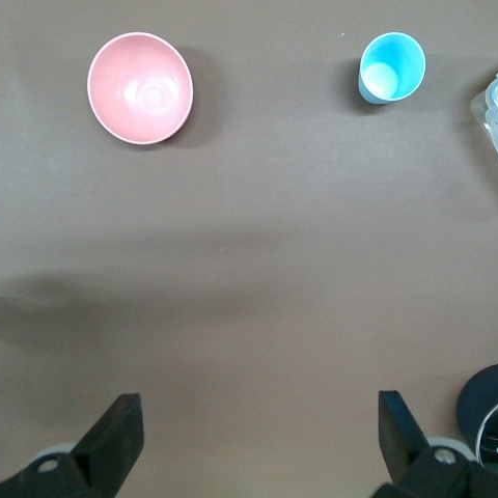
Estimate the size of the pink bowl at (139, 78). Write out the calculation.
Actual span ≈ 13.5 cm
Edges: (100, 49), (179, 128)
Apparent span = √((179 − 100)² + (128 − 49)²) = 112 px
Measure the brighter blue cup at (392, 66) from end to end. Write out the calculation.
Actual span ≈ 8.9 cm
Edges: (392, 32), (392, 101)
Apparent span = 101 − 32 = 69 px
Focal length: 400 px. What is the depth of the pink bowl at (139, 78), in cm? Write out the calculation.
Depth = focal length × actual span / apparent span = 400 × 13.5 / 112 = 48.2 cm
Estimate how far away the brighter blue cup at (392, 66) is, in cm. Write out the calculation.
Depth = focal length × actual span / apparent span = 400 × 8.9 / 69 = 51.6 cm
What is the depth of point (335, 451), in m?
0.647
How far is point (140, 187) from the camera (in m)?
0.574
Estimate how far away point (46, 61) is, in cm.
54.4
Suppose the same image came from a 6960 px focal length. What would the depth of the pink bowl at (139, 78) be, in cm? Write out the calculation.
Depth = focal length × actual span / apparent span = 6960 × 13.5 / 112 = 838.9 cm
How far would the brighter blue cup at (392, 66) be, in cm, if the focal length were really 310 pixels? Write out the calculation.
Depth = focal length × actual span / apparent span = 310 × 8.9 / 69 = 40.0 cm
